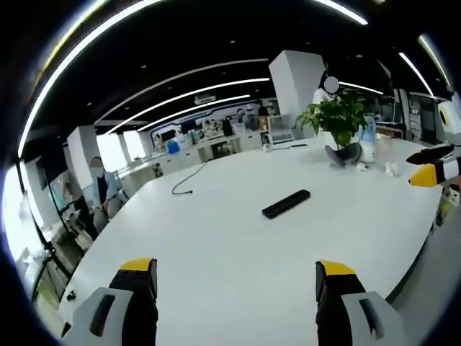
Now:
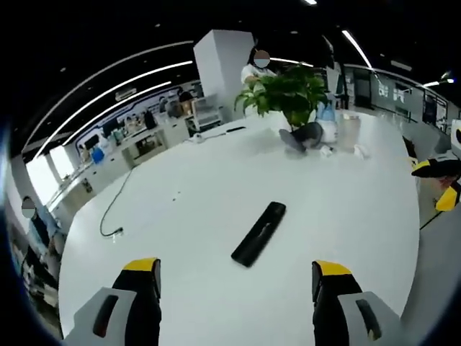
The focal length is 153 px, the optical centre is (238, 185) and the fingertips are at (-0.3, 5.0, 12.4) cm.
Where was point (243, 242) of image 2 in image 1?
[273, 206]
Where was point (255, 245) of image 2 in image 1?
[281, 208]
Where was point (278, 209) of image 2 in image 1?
[304, 194]
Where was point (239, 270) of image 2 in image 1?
[264, 220]
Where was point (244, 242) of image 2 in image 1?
[274, 205]
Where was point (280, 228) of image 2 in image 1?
[302, 204]
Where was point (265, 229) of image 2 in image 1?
[291, 201]
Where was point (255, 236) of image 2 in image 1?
[282, 204]
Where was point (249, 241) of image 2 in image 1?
[278, 206]
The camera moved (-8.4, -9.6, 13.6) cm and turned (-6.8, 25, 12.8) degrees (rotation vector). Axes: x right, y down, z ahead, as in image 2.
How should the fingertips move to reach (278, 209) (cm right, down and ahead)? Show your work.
In image 1: (304, 194)
Lens distortion: too large to triangulate
Depth by eye ≈ 29.9 cm
Right of the camera ≈ 8.1 cm
Down from the camera ≈ 4.8 cm
Offset = (right, down, depth) − fingertips = (8.1, 4.8, 29.9) − (-0.3, 5.0, 12.4) = (8.4, -0.2, 17.5) cm
Between the fingers? no
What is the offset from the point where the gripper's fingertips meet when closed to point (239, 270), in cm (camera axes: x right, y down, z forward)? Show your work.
In image 1: (264, 220)
Lens distortion: too large to triangulate
Depth by eye ≈ 22.3 cm
Right of the camera ≈ 0.2 cm
Down from the camera ≈ 14.0 cm
Offset = (right, down, depth) − fingertips = (0.2, 14.0, 22.3) − (-0.3, 5.0, 12.4) = (0.5, 9.0, 9.9) cm
Between the fingers? no
